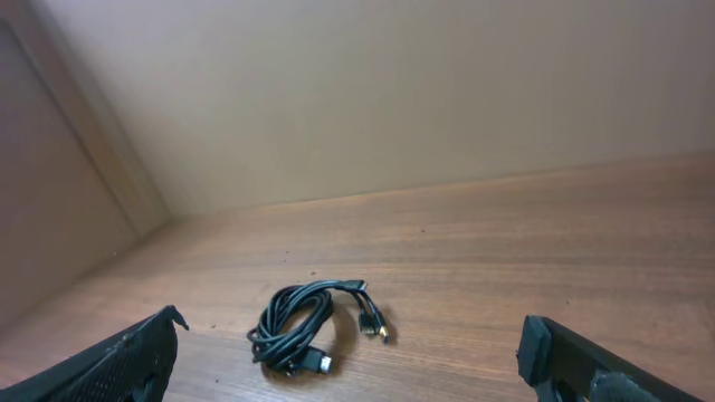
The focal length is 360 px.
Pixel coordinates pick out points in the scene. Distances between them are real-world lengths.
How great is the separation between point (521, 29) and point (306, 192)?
0.508 metres

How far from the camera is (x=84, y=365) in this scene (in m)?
0.064

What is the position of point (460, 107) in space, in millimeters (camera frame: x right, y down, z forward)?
(171, -148, 578)

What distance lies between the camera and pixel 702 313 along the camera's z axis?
0.914 ft

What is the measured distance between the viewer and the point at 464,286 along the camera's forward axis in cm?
39.5

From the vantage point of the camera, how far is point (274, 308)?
1.432ft

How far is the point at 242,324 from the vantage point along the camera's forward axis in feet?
1.527

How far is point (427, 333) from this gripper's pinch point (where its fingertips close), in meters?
0.283

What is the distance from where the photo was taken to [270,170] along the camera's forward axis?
819 millimetres

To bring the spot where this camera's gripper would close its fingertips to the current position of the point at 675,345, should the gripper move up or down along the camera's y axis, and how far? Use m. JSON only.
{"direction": "down", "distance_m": 0.072}

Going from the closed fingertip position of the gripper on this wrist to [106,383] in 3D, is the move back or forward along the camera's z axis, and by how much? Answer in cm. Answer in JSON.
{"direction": "back", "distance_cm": 2.6}

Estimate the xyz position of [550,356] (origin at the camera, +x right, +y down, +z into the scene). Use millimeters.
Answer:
(46, 37, 84)

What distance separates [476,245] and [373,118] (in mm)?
306

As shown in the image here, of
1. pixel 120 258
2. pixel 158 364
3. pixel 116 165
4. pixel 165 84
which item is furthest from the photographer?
pixel 116 165

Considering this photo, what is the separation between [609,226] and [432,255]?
20.0 cm

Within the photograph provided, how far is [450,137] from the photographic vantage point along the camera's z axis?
60.9 cm

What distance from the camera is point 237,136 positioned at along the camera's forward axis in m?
0.815

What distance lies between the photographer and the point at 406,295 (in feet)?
1.354

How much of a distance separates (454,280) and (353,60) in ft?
1.328

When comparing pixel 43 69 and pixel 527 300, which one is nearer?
pixel 527 300

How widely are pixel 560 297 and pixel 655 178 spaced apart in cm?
25.2

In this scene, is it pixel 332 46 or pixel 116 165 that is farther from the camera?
pixel 116 165

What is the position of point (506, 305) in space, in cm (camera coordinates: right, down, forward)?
(14.8, 10.2, 35.0)

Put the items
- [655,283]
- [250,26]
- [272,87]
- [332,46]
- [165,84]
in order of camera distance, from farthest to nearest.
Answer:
1. [165,84]
2. [272,87]
3. [250,26]
4. [332,46]
5. [655,283]

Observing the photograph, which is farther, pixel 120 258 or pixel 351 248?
pixel 120 258

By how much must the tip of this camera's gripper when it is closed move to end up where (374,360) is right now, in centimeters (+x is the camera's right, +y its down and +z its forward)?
(2.0, 11.8, 24.9)

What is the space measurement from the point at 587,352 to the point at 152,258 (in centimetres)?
89.4
